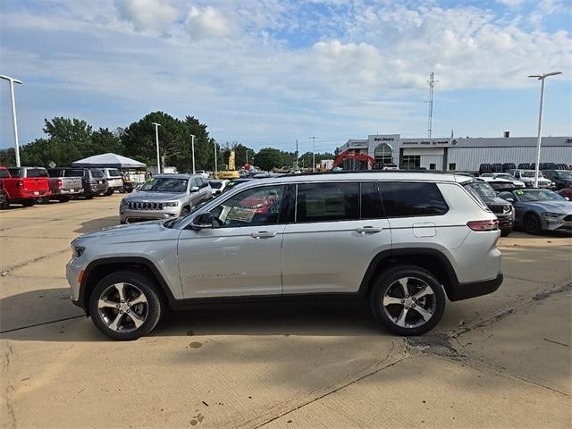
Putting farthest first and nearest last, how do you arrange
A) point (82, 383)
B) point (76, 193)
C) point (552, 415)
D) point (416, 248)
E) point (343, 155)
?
point (343, 155)
point (76, 193)
point (416, 248)
point (82, 383)
point (552, 415)

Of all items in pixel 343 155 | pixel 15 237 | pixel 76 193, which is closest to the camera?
pixel 15 237

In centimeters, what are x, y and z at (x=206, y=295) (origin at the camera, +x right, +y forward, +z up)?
(-81, 438, -83)

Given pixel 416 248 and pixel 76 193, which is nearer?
pixel 416 248

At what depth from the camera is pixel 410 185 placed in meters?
4.54

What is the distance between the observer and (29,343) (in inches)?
175

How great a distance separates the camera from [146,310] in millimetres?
4406

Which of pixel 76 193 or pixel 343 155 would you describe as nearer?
pixel 76 193

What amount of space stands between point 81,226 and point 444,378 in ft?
41.5

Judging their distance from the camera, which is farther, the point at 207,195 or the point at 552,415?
the point at 207,195

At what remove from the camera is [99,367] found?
3848mm

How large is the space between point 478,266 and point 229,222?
8.63ft

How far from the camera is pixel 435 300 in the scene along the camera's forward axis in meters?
4.35

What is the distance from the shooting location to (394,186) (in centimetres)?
453

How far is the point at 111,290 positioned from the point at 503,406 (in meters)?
3.69

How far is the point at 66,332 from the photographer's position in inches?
186

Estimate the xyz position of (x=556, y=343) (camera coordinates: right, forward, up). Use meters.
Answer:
(2.69, 4.23, -1.28)

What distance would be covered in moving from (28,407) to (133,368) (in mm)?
830

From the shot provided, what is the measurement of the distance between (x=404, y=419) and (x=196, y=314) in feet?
9.65

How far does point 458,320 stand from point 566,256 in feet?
17.1

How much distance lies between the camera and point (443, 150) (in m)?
65.5

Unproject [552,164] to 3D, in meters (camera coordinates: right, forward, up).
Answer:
(34.03, 54.22, 6.44)

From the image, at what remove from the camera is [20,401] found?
10.9ft
